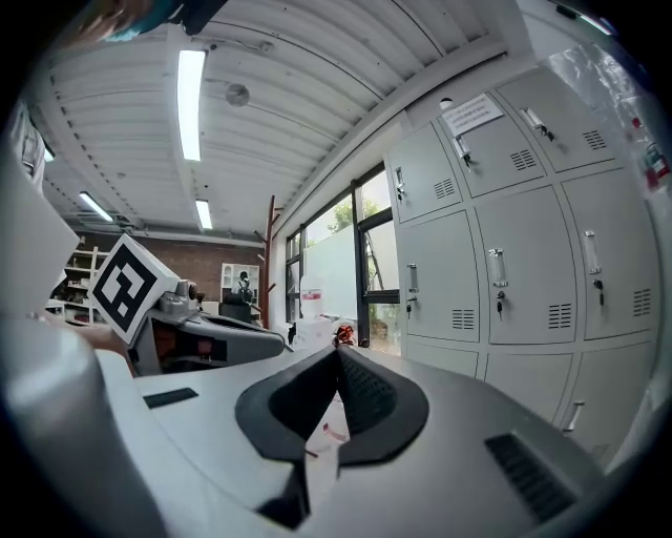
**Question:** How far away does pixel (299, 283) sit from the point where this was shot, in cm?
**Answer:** 332.7 cm.

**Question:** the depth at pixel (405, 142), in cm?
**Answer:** 59.9 cm.

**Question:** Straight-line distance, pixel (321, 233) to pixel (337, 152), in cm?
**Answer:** 138.3 cm.

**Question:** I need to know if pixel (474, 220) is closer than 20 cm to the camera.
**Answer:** No.

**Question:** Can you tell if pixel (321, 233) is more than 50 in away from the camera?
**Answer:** Yes.

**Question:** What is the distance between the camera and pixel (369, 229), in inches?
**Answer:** 71.6 in.

